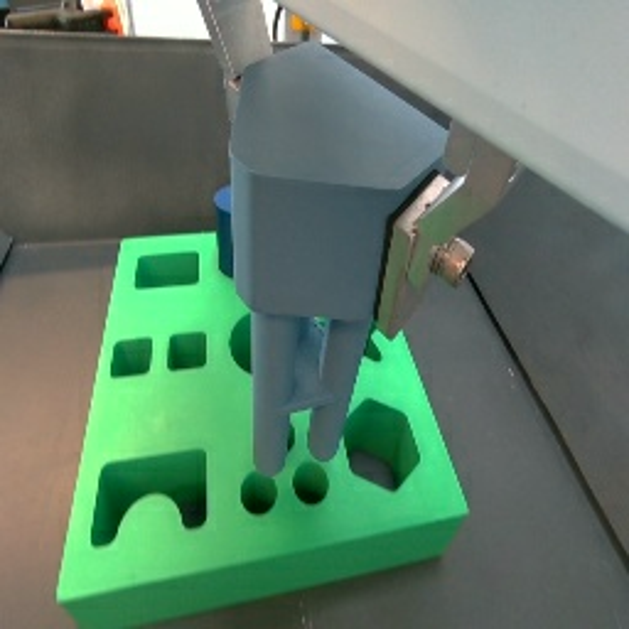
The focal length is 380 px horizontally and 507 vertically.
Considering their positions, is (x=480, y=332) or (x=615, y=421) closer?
(x=615, y=421)

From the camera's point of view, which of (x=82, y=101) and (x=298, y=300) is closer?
(x=298, y=300)

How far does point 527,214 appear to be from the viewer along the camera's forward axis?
41.0 centimetres

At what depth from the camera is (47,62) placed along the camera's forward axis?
350 millimetres

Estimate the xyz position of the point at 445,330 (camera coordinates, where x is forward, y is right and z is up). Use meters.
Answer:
(0.389, 0.141, -0.012)

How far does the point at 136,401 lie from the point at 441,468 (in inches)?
7.99

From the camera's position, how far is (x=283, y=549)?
211 mm

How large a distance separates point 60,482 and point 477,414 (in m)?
0.33

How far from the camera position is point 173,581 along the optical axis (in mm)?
201

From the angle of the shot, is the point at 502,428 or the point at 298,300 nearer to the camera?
the point at 298,300

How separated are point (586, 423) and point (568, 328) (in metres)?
0.07

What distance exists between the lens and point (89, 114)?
0.37 metres

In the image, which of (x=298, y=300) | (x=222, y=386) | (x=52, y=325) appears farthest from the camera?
(x=52, y=325)

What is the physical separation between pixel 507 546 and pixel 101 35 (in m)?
0.47

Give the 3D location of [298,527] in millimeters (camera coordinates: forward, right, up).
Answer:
(218, -5, -91)

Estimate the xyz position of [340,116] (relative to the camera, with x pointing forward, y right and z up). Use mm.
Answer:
(127, 11, 49)

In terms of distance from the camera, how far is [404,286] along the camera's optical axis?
12.1 cm

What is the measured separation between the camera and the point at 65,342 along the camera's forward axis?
1.109ft

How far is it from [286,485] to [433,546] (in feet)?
0.35

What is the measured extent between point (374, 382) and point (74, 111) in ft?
1.12

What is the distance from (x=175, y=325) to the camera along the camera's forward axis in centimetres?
29.4

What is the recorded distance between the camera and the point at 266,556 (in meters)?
0.21

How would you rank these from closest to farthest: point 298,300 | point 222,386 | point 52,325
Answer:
point 298,300
point 222,386
point 52,325
